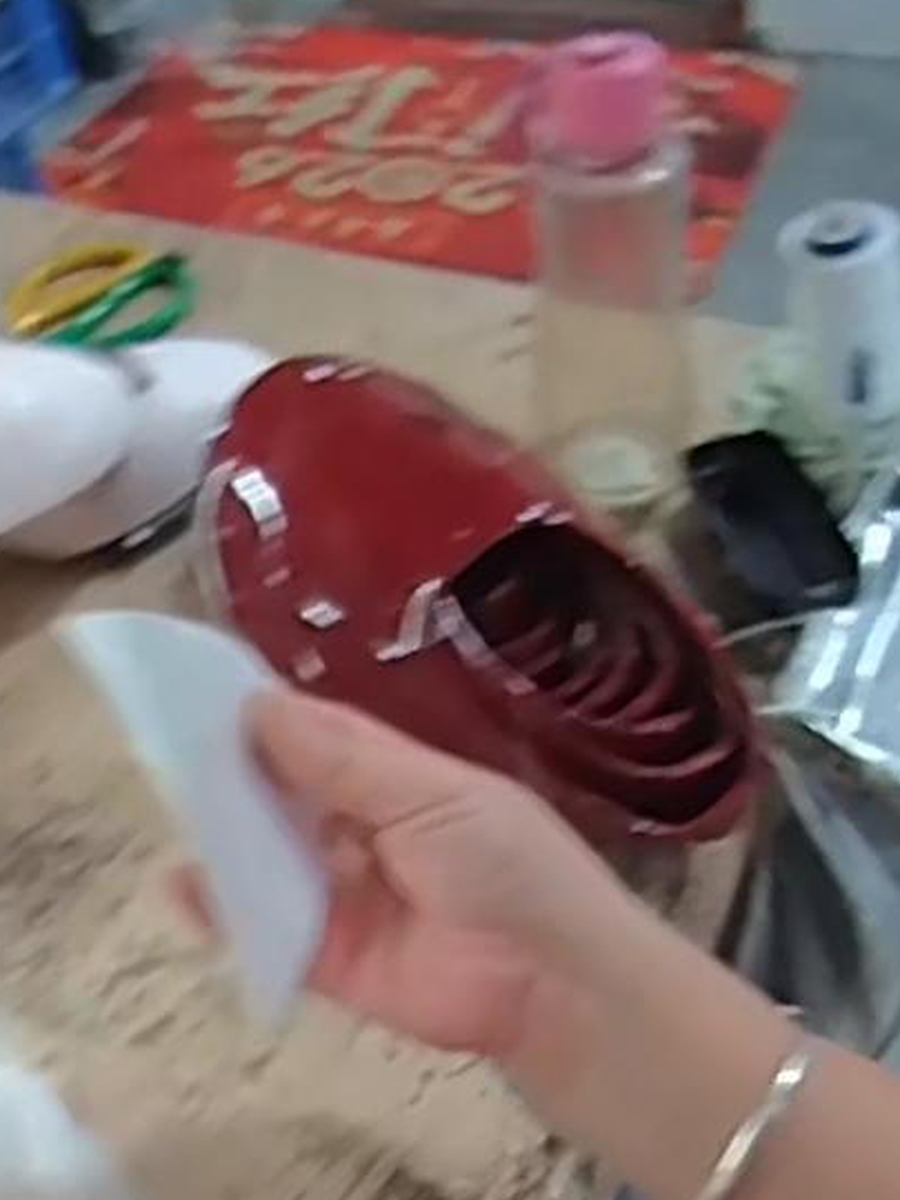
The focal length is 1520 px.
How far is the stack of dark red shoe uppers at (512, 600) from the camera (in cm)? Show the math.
Edge pixels: (210, 454), (762, 750)
Physical size ≈ 24.6 cm
Size in the image = √((762 - 210)² + (750 - 454)²) = 626 px
Depth = focal length · physical size / size in the image = 1520 · 24.6 / 626 = 59.7 cm
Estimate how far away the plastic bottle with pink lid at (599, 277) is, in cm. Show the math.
Edge pixels: (605, 34), (621, 523)
Physical size ≈ 21.5 cm
Size in the image = √((621 - 605)² + (523 - 34)²) = 489 px
Depth = focal length · physical size / size in the image = 1520 · 21.5 / 489 = 66.8 cm
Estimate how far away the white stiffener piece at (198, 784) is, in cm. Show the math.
Edge pixels: (79, 614), (286, 1018)
Physical size ≈ 12.3 cm
Size in the image = √((286 - 79)² + (1018 - 614)²) = 454 px
Depth = focal length · physical size / size in the image = 1520 · 12.3 / 454 = 41.2 cm
